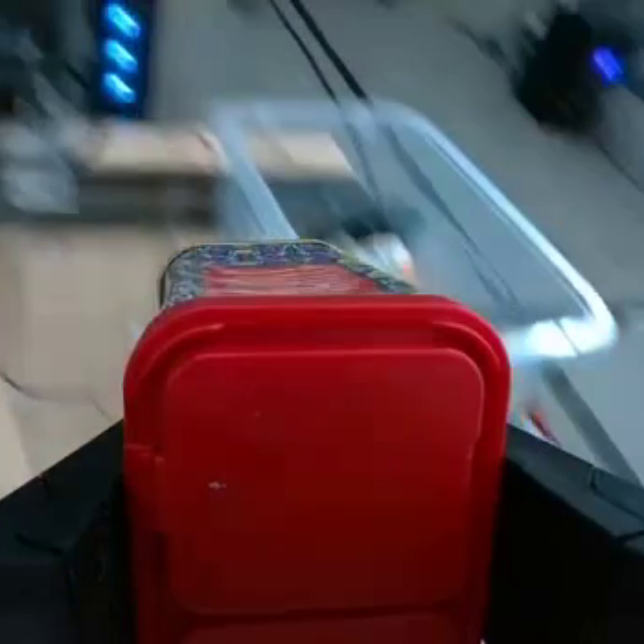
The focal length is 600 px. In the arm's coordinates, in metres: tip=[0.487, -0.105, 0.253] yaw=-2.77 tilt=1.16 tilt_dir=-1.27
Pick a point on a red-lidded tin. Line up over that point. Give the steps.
Red-lidded tin: pixel (319, 379)
Where the gripper would land: (310, 427)
Error right in the picture ≈ -0.009 m
Error up in the picture ≈ -0.019 m (measured in the arm's xy plane; from this camera angle, the point appears above the landing spot)
Picture right, in the arm's axes = (cos(yaw), sin(yaw)) = (cos(-2.77), sin(-2.77)) = (-0.932, -0.363)
Picture up, in the arm's axes = (-sin(yaw), cos(yaw)) = (0.363, -0.932)
Move = error right × picture right + error up × picture up = -0.009 × (-0.932, -0.363) + (-0.019) × (0.363, -0.932) = (0.001, 0.021) m
New position = tip + move = (0.487, -0.105) + (0.001, 0.021) = (0.488, -0.084) m
Distance to move = √(0.001² + 0.021²) = 0.021 m
Lined up before moving (within 0.02 m)? 0.021 ≥ 0.02, so no
